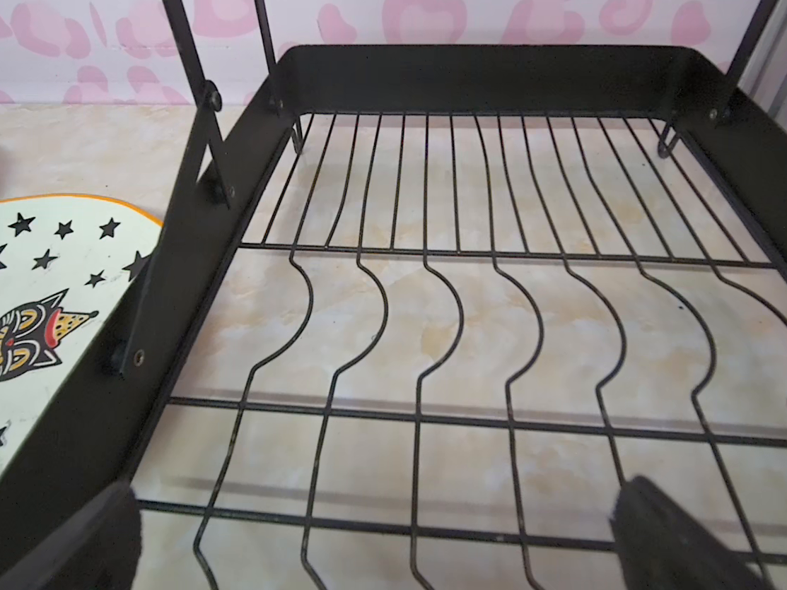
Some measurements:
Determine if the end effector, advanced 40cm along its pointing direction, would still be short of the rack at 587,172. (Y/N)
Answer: N
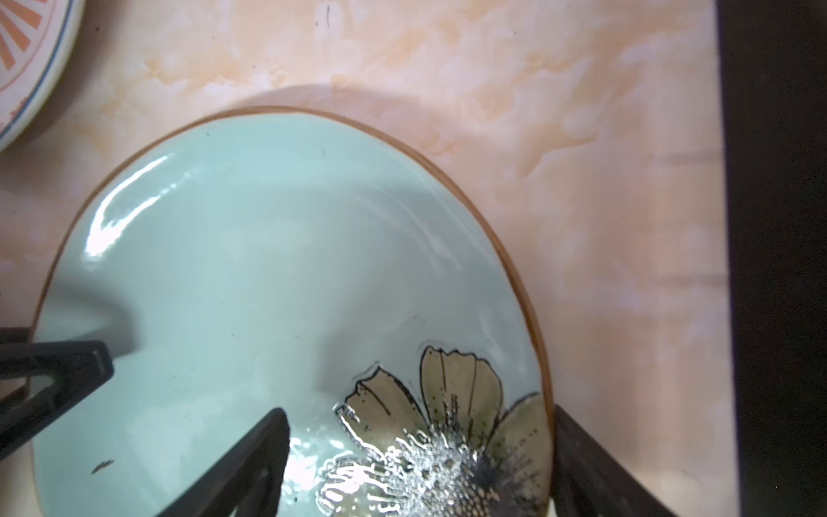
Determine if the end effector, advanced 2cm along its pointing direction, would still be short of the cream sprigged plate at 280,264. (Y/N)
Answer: Y
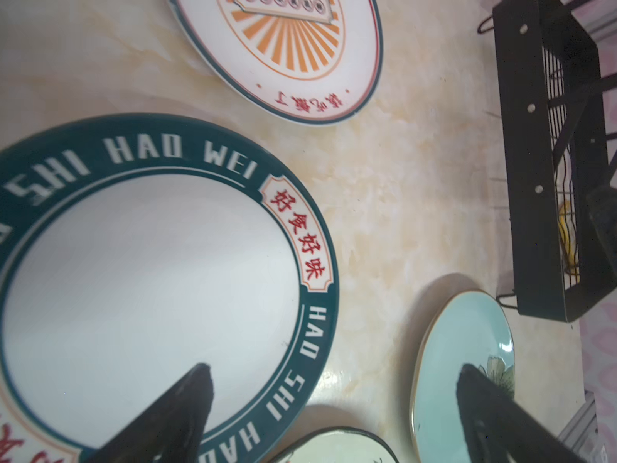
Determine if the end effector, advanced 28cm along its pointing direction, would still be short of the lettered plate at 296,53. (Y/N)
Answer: N
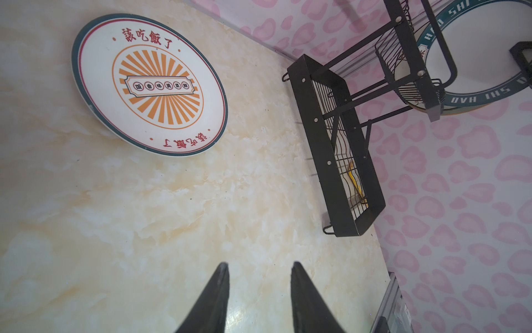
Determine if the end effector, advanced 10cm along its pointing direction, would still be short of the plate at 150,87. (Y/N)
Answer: Y
